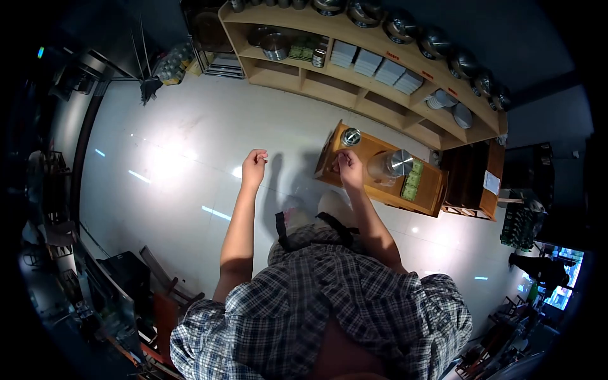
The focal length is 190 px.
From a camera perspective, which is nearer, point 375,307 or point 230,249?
point 375,307

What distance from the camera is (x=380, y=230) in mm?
430

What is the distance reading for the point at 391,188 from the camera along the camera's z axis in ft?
2.767

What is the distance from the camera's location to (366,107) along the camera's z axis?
1.455 meters

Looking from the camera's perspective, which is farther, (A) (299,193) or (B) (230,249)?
(A) (299,193)

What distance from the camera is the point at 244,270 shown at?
0.398 meters

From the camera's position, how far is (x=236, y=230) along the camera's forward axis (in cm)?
43.0

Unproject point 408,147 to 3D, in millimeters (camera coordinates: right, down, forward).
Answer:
(933, -313, 1530)

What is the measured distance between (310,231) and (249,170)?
22.4 centimetres

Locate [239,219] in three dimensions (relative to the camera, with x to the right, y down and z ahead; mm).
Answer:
(-153, 86, 442)

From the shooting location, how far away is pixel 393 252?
1.348 ft

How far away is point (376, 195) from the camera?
2.835ft

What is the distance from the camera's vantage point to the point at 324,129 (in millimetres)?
1462

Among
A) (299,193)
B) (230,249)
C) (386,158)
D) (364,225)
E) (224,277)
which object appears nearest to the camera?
(224,277)

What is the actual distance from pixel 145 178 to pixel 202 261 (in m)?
1.022

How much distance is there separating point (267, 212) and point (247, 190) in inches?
39.47

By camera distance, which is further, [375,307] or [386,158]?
[386,158]

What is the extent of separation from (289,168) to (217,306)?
126.8cm

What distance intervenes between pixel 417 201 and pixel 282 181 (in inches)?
37.42

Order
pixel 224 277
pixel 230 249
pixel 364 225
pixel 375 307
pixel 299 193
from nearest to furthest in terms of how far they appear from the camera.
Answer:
pixel 375 307
pixel 224 277
pixel 230 249
pixel 364 225
pixel 299 193

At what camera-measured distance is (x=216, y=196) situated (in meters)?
1.502

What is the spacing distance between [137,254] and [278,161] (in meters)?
1.799

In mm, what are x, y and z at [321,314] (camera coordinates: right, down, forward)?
(21, 156, 191)
